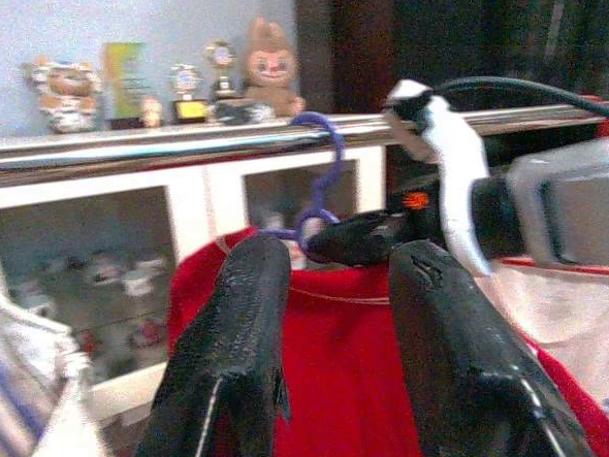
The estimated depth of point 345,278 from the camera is eleven inches.
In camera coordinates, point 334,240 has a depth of ten inches.
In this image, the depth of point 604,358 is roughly eighteen inches.
